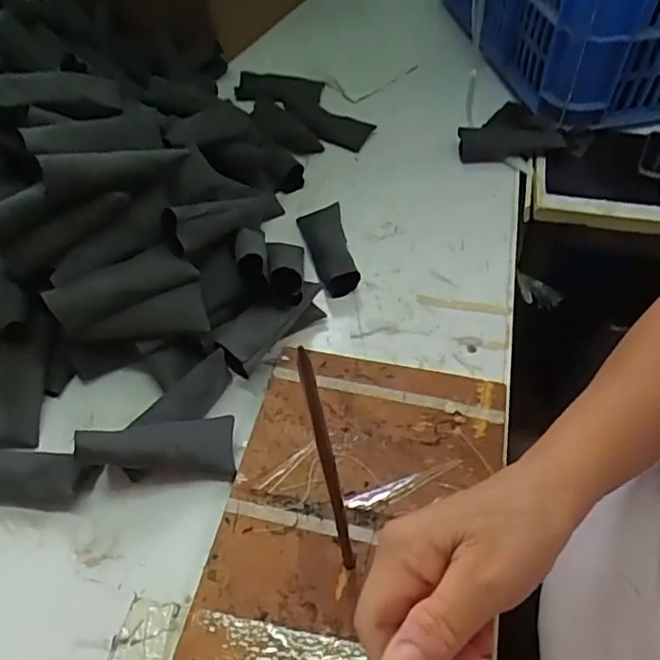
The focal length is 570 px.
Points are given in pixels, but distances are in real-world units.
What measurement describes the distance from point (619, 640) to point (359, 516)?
0.518 ft

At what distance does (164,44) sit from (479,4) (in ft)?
1.21

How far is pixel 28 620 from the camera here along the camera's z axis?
357 millimetres

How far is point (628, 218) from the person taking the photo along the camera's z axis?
1.797 ft

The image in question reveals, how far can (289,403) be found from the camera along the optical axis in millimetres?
428

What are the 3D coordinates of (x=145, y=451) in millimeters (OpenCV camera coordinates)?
(-124, 81, 384)

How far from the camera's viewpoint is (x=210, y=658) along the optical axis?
1.082 ft

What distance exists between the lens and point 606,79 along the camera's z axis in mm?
565

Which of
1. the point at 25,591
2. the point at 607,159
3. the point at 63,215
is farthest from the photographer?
the point at 607,159

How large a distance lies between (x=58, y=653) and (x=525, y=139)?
593mm

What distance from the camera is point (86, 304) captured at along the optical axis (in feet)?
1.37

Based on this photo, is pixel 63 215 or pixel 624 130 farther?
pixel 624 130

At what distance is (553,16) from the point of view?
55.7 centimetres

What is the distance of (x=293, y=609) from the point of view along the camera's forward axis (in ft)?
1.13

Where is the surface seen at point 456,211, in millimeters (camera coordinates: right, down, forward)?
(124, -116, 559)

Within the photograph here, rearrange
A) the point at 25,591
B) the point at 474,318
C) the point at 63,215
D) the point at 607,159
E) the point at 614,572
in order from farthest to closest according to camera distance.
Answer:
the point at 607,159 → the point at 474,318 → the point at 63,215 → the point at 25,591 → the point at 614,572

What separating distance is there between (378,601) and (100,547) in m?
0.23

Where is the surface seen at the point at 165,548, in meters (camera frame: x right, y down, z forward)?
(-0.110, 0.146, 0.382)

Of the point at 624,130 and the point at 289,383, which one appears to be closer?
the point at 289,383

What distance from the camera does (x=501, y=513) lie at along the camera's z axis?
237 millimetres

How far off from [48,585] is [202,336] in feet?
0.64

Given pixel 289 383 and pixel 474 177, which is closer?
pixel 289 383

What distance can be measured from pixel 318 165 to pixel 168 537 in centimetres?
39.0
